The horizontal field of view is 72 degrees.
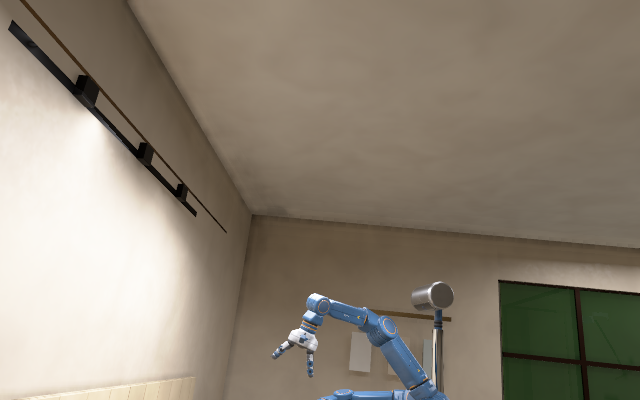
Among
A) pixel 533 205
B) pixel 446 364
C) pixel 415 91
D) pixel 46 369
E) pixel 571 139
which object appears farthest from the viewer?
pixel 446 364

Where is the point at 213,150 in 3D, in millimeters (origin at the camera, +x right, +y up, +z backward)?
(-734, 341, -3018)

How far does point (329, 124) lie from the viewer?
253.6 centimetres

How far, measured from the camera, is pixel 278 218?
14.317 feet

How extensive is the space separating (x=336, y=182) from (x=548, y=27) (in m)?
1.924

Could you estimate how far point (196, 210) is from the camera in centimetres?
278.3

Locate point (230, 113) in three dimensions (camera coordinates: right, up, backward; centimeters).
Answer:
(-51.8, 50.1, -253.4)

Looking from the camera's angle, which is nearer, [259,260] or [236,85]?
[236,85]

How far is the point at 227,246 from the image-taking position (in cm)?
358.3

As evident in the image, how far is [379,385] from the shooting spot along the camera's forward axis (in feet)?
12.510

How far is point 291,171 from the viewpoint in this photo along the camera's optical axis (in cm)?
325.1

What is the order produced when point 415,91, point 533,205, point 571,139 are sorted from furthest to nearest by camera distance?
point 533,205 > point 571,139 > point 415,91

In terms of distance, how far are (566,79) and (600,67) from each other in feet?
0.437

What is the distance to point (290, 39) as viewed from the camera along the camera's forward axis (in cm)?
188.2

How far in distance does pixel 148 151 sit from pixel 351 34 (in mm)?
1037

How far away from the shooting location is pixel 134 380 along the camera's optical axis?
83.55 inches

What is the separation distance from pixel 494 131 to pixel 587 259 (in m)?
2.484

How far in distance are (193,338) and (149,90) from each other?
5.579 feet

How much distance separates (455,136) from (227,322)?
247.9cm

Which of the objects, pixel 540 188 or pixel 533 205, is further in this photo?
pixel 533 205

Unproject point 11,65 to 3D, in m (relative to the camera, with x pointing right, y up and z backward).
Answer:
(-0.855, 0.373, -1.213)

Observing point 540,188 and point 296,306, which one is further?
point 296,306

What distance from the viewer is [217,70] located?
2150 mm
